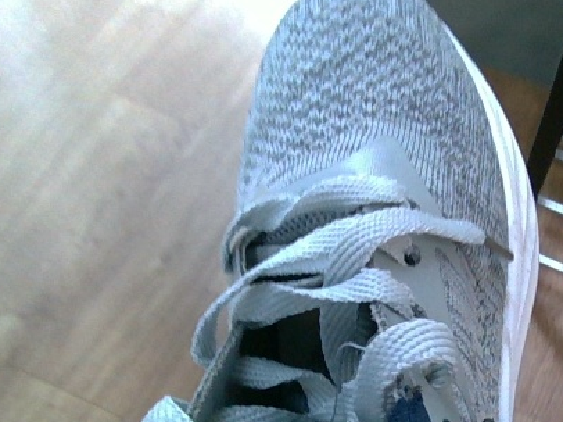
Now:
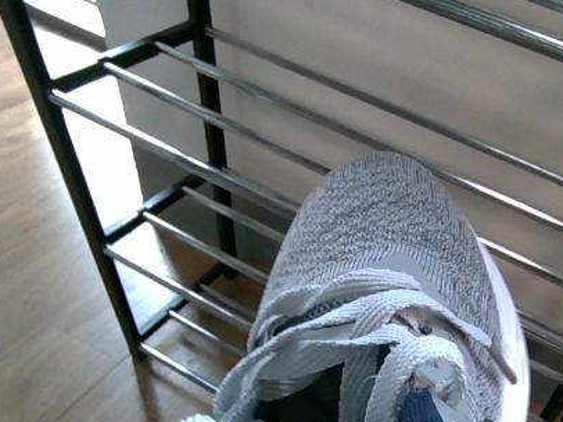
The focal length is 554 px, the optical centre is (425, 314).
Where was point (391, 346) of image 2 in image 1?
moved
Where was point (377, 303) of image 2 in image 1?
moved
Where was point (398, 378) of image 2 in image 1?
moved
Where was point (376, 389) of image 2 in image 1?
moved
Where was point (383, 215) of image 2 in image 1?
moved
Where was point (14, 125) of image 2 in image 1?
out of view
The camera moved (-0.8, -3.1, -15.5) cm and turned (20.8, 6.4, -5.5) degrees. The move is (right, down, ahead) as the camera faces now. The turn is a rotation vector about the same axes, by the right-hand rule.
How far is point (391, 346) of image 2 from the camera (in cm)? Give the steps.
In image 1: it moved, so can't triangulate
Estimated depth ≈ 10.2 cm
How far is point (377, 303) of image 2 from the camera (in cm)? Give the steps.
In image 1: it moved, so can't triangulate
Estimated depth ≈ 11.1 cm
